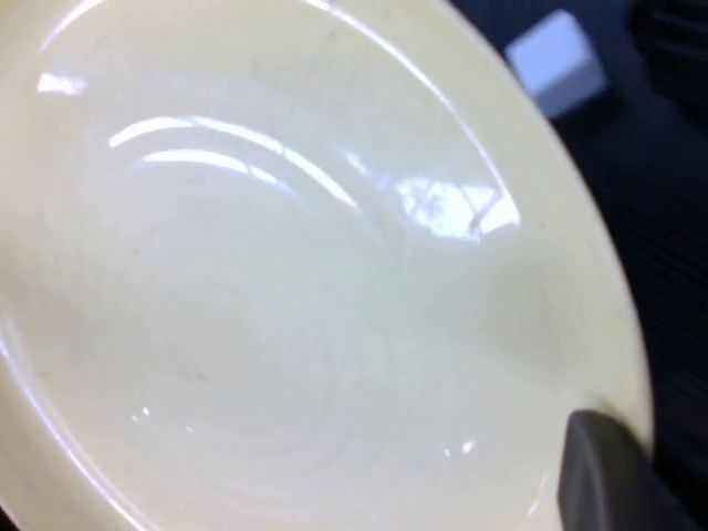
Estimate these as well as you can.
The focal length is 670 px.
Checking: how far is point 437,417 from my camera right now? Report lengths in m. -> 0.146 metres.
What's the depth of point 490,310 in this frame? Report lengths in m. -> 0.135 metres.
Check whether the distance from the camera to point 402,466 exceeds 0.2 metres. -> No.
